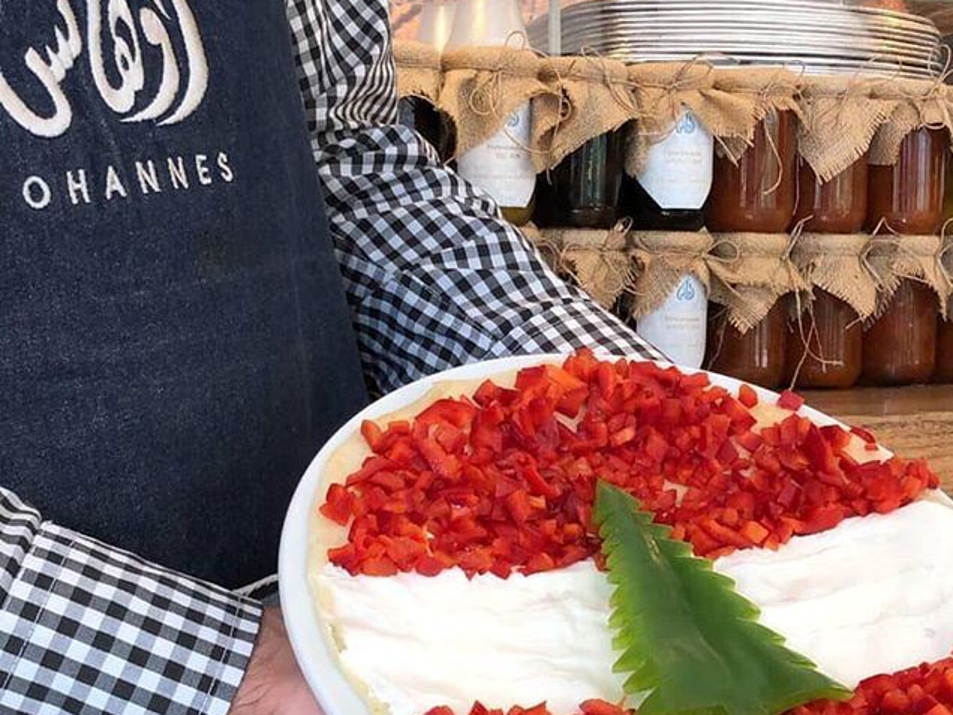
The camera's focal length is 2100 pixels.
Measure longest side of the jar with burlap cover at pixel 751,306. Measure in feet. 0.4
